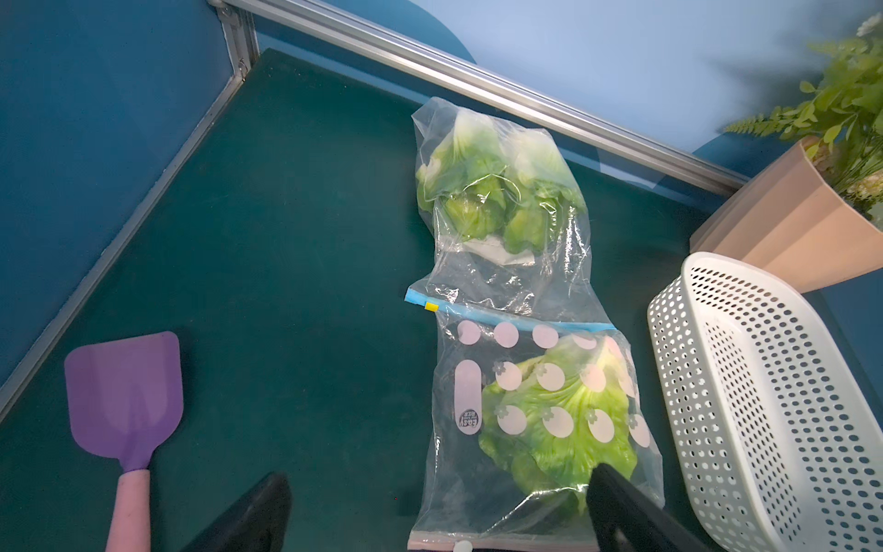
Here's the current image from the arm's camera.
which closer to fingertip, the purple shovel or the blue zip strip

the blue zip strip

